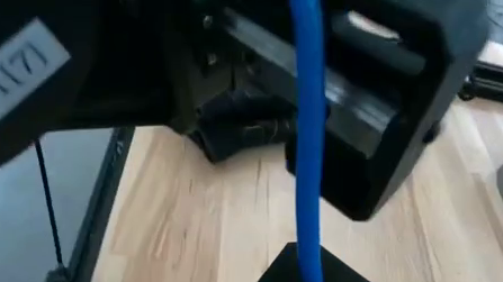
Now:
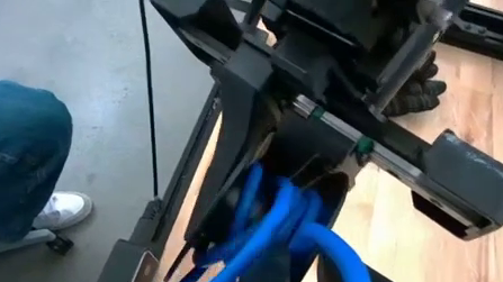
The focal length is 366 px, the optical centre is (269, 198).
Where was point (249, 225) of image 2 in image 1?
moved
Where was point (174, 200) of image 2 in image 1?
[84, 265]
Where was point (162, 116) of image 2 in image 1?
[57, 177]
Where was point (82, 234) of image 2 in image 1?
out of view
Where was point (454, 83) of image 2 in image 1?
hidden
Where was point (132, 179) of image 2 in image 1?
[27, 253]
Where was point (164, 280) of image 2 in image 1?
out of view
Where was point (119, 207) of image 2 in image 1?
out of view
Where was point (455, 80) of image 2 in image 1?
hidden
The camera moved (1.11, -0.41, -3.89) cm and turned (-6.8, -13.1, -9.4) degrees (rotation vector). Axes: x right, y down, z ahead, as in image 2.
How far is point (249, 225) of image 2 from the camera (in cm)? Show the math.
Match in image 1: it moved, so can't triangulate
Estimated depth ≈ 15.7 cm
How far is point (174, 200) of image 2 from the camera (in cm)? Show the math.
Match in image 1: (84, 265)
Lens distortion: small
Without the rotation = (84, 265) rotated by (6.8, 13.1, 9.4) degrees = (177, 196)
Shift in y = 196 − 200 = -4 px, too small to triangulate
Estimated depth ≈ 35.7 cm
